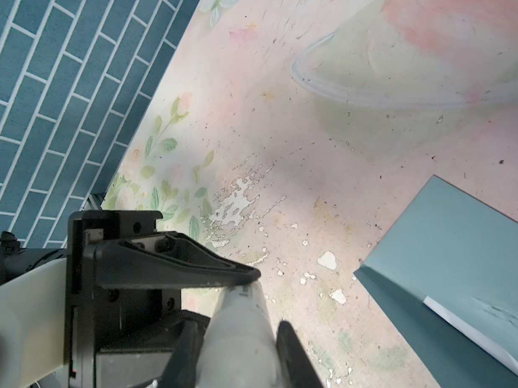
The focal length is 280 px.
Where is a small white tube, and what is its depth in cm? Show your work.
Position in the image: (240, 381)
Opposite edges: (202, 347), (275, 347)
Size in pixels = 275 - 202 = 73 px
Physical size ≈ 2.0 cm
Depth = focal length * physical size / size in pixels = 280 * 2.0 / 73 = 7.7 cm
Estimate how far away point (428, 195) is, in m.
0.273
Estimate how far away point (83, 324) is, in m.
0.146
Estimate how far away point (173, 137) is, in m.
0.543
